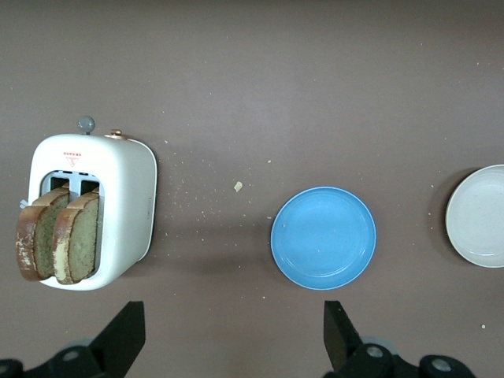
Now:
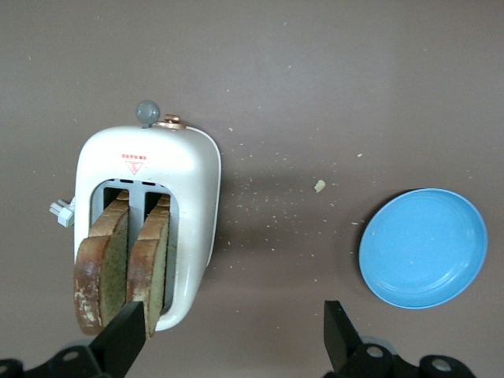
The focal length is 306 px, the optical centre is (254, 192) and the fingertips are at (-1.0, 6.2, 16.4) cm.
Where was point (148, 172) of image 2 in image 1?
[82, 165]
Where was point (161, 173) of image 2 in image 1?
[91, 166]
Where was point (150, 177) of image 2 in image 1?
[84, 169]
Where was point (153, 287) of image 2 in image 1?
[76, 243]
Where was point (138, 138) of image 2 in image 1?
[76, 141]
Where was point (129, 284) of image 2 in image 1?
[54, 235]
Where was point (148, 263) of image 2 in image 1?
[69, 222]
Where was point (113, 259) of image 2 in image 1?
[50, 225]
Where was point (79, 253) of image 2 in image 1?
[22, 214]
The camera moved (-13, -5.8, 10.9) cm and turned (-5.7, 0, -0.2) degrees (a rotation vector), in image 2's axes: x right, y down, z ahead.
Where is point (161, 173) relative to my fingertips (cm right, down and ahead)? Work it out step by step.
Same point in image 1: (91, 166)
Lens distortion: small
With the camera's turn undone = (91, 166) rotated by (5.7, 0, 0.2) degrees = (89, 134)
Parallax in x = 89 − 161 = -72 px
Pixels from centre = 89 − 254 = -165 px
Depth = (focal length × move right − pixels from centre × move ahead) / parallax = (306 × (-13) − (-165) × 10.9) / (-72) = (-3978 − (-1798.5)) / (-72) = -2179.5 / (-72) = 30.3 cm
Right of the camera = (x − centre x) × depth / focal length = (161 − 254) × 30.3 / 306 = -9.2 cm
Down from the camera = (y − centre y) × depth / focal length = (173 − 192) × 30.3 / 306 = -1.9 cm
From the fingertips = (right, down, depth) − fingertips = (-9.2, -1.9, 30.3) − (-1.0, 6.2, 16.4) = (-8.2, -8.1, 13.9) cm
If I closed now, would that point be between the fingertips? no
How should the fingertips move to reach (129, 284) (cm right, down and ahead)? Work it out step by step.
Same point in image 1: (54, 235)
Lens distortion: small
With the camera's turn undone = (54, 235) rotated by (5.7, 0, 0.2) degrees = (56, 204)
Parallax in y = 204 − 284 = -80 px
Pixels from centre = 204 − 192 = 12 px
Depth = (focal length × move down − pixels from centre × move ahead) / parallax = (306 × (-5.8) − 12 × 10.9) / (-80) = (-1774.8 − 130.8) / (-80) = -1905.6 / (-80) = 23.8 cm
Right of the camera = (x − centre x) × depth / focal length = (129 − 254) × 23.8 / 306 = -9.7 cm
Down from the camera = (y − centre y) × depth / focal length = (284 − 192) × 23.8 / 306 = 7.2 cm
From the fingertips = (right, down, depth) − fingertips = (-9.7, 7.2, 23.8) − (-1.0, 6.2, 16.4) = (-8.7, 1.0, 7.4) cm
If I closed now, would that point be between the fingertips? no
